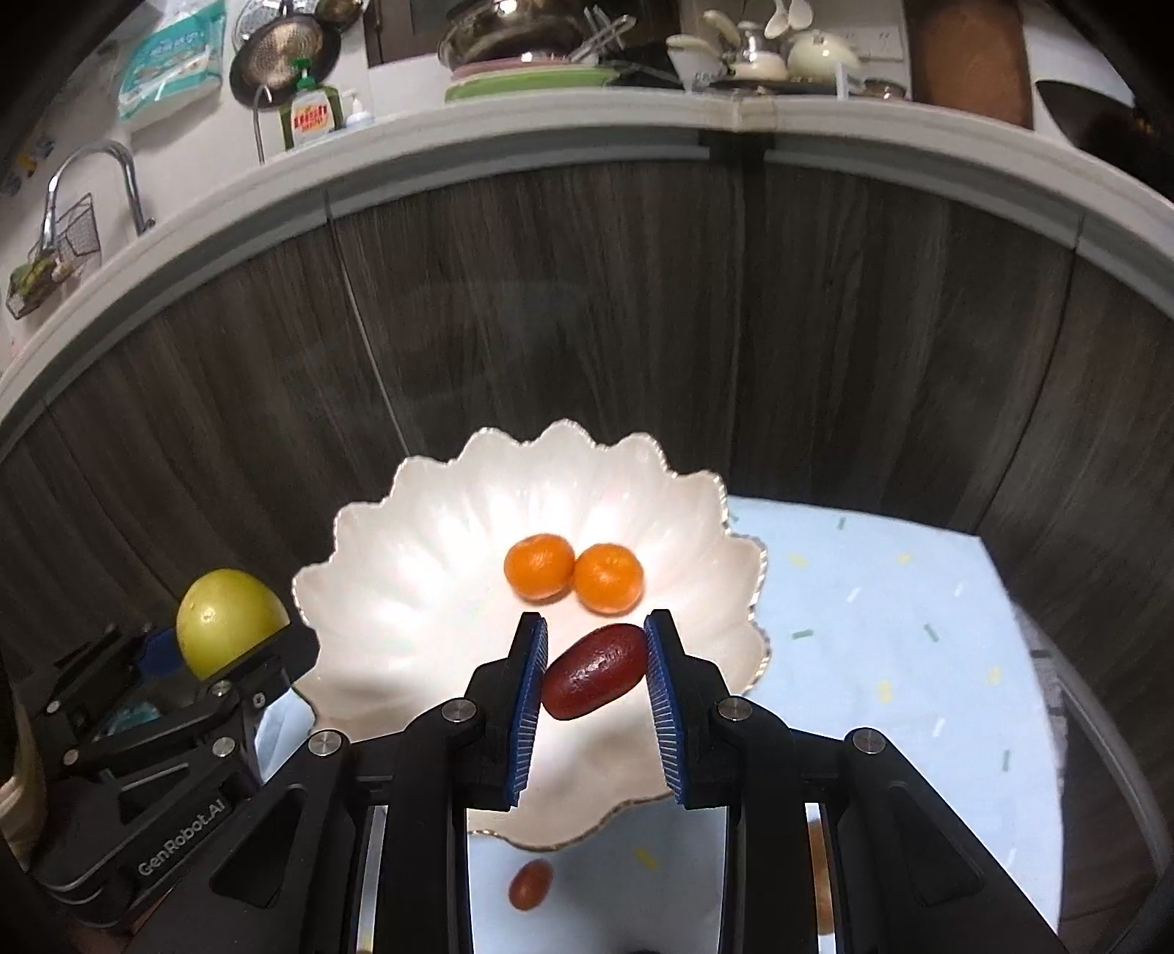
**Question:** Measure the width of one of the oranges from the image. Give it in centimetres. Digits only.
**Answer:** 4.6

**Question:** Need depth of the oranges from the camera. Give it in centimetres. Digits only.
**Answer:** 27.9

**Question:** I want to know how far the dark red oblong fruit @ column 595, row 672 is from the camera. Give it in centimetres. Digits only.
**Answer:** 9.9

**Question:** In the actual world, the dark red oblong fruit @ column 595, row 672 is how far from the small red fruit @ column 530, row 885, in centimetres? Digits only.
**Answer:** 16.5

